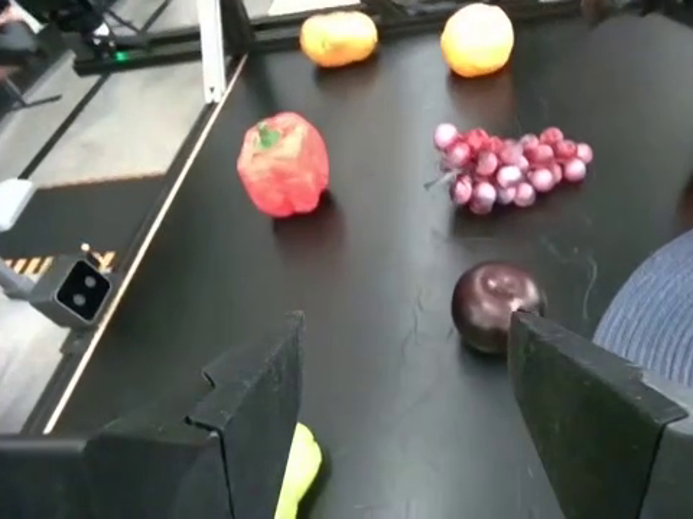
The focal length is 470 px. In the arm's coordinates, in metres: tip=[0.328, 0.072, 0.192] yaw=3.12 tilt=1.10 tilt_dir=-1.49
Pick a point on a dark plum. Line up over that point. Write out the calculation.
Dark plum: at (494, 306)
Where the gripper would land: below the picture
Gap right in the picture ≈ 0.034 m
Gap up in the picture ≈ 0.107 m
Picture right, in the arm's axes = (cos(yaw), sin(yaw)) = (cos(3.12), sin(3.12)) = (-1.000, 0.022)
Picture up, in the arm's axes = (-sin(yaw), cos(yaw)) = (-0.022, -1.000)
Move = gap right · picture right + gap up · picture up = 0.034 · (-1.000, 0.022) + 0.107 · (-0.022, -1.000) = (-0.036, -0.106) m
Goal = tip + move = (0.328, 0.072) + (-0.036, -0.106) = (0.292, -0.034) m
Distance to move = √((-0.036)² + (-0.106)²) = 0.112 m
Lined up to begin with (within 0.02 m)? 0.112 ≥ 0.02, so no
